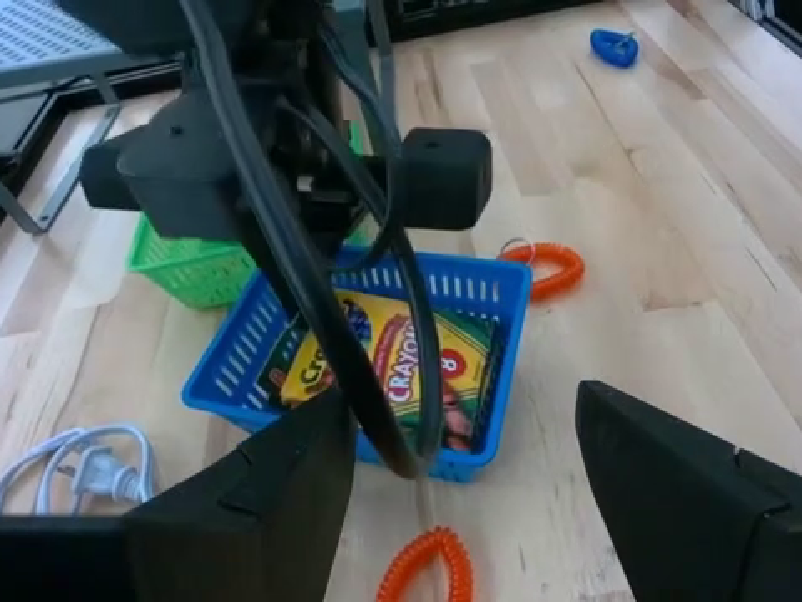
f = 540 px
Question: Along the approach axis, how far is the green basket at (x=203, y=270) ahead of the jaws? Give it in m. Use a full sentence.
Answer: For the fingertips to be even with the green basket at (x=203, y=270), the arm must advance 0.225 m.

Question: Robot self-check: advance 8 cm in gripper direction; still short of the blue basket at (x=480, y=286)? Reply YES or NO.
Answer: YES

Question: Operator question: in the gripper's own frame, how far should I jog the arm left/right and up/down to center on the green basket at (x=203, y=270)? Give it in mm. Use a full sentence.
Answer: Aligning the claw with the green basket at (x=203, y=270) in the tool frame takes 146 mm left and 38 mm down.

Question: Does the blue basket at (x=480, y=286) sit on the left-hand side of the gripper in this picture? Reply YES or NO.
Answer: NO

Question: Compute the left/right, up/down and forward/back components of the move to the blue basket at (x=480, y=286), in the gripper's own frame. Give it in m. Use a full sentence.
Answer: Using the gripper's own axes, the move from the fingertips to the blue basket at (x=480, y=286) is 0.022 m right, 0.035 m down and 0.184 m forward.

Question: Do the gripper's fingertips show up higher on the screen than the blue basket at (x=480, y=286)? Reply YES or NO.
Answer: NO.

